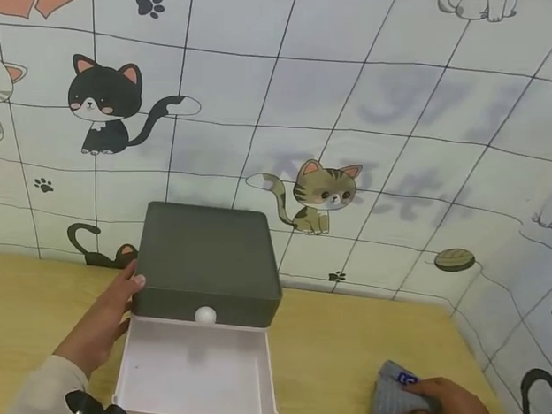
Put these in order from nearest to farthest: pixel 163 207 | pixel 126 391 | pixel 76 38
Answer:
pixel 76 38 → pixel 126 391 → pixel 163 207

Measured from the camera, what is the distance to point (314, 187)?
2.446ft

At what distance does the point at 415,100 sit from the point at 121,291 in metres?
0.506

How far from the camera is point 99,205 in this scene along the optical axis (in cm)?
66.9

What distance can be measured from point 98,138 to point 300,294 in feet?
1.791

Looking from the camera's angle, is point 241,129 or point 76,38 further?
point 241,129

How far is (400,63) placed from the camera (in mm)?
601

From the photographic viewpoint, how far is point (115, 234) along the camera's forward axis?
0.725 m

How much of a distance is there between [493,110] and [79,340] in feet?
2.176

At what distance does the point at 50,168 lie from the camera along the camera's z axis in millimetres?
603

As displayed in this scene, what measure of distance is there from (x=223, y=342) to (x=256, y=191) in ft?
0.896

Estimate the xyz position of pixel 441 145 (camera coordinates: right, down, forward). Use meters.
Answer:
(0.250, -0.109, 0.720)

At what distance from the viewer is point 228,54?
0.522m

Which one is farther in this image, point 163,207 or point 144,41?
point 163,207

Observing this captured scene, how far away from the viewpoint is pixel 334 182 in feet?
2.433

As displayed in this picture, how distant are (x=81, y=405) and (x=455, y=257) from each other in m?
0.689

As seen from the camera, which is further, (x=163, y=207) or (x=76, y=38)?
(x=163, y=207)

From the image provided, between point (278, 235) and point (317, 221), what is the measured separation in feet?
0.250

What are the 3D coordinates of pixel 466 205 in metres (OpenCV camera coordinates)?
(0.309, -0.006, 0.794)

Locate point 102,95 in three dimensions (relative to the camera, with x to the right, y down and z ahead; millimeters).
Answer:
(-240, -174, 545)

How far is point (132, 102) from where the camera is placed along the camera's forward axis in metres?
0.557

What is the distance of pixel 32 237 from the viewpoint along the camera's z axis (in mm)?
720

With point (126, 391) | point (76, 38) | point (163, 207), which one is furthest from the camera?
point (163, 207)
